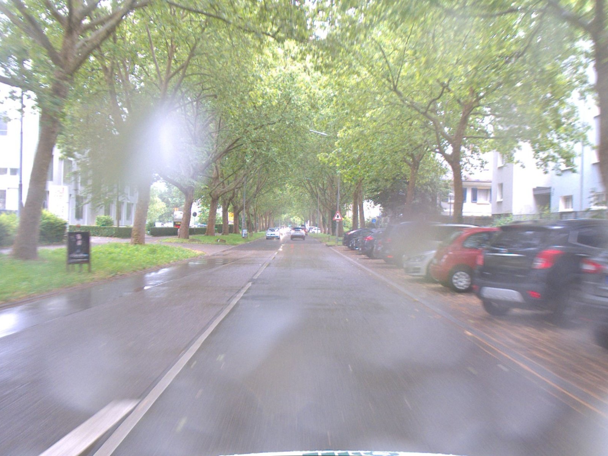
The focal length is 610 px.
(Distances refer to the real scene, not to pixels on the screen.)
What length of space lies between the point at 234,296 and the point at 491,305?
20.3ft

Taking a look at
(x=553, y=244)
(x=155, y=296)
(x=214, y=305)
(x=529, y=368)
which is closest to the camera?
(x=529, y=368)

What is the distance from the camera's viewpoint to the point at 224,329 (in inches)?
374

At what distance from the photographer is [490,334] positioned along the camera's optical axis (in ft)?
29.2

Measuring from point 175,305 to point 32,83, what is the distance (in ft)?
35.0

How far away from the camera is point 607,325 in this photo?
709cm

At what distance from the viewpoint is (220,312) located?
37.7 ft

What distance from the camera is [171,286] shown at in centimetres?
1679

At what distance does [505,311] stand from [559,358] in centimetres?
330

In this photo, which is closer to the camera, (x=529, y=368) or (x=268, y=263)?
(x=529, y=368)

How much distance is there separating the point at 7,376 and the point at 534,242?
755 centimetres

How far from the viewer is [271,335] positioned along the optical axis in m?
9.00

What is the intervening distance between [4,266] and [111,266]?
3.45m

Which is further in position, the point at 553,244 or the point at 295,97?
the point at 295,97

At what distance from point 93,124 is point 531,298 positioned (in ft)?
109

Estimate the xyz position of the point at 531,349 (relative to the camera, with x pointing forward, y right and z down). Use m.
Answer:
(7.87, 2.94, 1.50)

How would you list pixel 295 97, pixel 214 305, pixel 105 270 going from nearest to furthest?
pixel 214 305
pixel 105 270
pixel 295 97

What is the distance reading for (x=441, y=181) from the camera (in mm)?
62111

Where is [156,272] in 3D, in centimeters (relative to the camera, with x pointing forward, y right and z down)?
(2276, -543, 157)

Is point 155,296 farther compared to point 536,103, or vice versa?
point 536,103

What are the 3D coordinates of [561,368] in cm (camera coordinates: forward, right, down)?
(687, 291, 151)

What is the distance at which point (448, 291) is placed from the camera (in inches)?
605

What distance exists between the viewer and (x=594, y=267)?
24.0 ft
